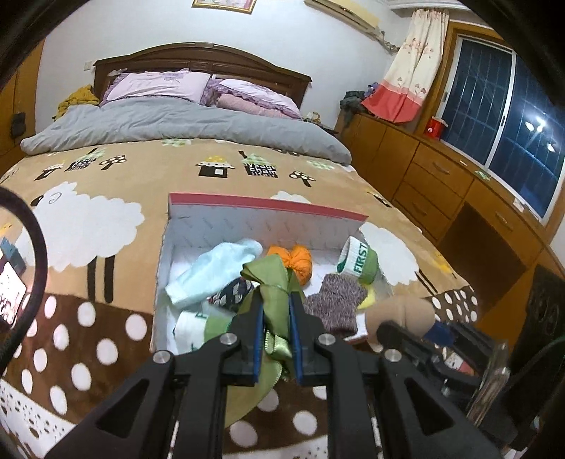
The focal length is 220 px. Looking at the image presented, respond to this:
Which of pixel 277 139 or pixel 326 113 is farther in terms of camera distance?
pixel 326 113

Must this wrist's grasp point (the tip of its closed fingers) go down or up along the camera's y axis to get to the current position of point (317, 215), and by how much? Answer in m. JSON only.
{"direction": "up", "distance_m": 0.070}

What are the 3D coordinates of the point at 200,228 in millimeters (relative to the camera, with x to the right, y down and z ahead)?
(-94, -17, 268)

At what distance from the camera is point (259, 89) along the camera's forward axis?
126.9 centimetres

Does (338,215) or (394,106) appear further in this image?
(394,106)

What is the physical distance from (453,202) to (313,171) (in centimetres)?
101.4

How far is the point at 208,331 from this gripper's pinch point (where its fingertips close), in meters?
0.080

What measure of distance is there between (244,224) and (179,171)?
0.345m

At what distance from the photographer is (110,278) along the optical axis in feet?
0.696

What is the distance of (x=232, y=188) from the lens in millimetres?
493

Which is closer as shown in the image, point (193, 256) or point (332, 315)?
point (332, 315)

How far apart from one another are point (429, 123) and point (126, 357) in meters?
2.356

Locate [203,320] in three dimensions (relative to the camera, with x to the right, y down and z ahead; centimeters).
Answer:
(-6.1, 6.9, 17.5)

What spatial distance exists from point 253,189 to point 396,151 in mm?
1462

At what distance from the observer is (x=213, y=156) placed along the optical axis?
63.5 cm

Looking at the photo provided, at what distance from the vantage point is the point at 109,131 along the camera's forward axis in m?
0.595

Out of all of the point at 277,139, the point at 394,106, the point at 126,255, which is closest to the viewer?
the point at 126,255

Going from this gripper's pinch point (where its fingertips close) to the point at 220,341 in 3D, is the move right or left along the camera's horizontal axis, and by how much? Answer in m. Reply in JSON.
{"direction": "left", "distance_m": 0.020}

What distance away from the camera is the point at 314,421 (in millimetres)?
165

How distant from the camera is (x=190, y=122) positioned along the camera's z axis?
0.740 m

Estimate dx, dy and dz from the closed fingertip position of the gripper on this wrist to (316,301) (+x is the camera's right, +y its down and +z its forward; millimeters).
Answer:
(49, 31, 99)

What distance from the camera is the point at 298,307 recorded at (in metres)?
0.102

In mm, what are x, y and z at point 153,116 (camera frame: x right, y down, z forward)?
(-513, -534, 709)

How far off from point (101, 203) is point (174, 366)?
41.8 centimetres

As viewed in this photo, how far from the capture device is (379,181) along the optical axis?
157.8 centimetres

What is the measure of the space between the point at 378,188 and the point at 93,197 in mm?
1809

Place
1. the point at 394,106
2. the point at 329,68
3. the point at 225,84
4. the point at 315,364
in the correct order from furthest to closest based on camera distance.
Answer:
the point at 329,68
the point at 394,106
the point at 225,84
the point at 315,364
